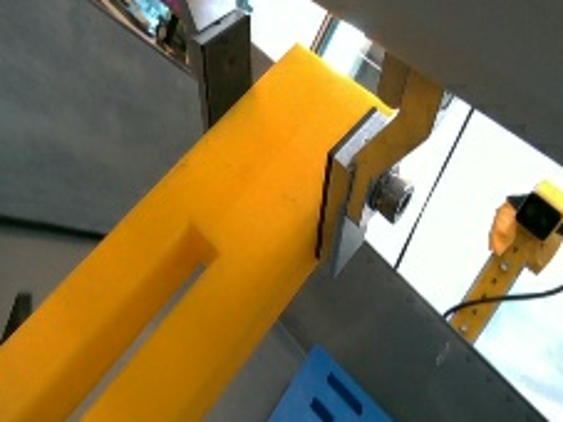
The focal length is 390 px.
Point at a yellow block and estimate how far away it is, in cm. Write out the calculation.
Pixel: (244, 204)
Opposite edges: (98, 251), (245, 361)
Size in pixels = sqrt((245 - 98)^2 + (361 - 251)^2) = 184 px
Real size ≈ 5.1 cm
Depth = focal length * real size / size in pixels = 390 * 5.1 / 184 = 10.8 cm
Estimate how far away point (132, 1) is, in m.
3.427
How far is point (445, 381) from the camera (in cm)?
48.9
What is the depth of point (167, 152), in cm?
52.3
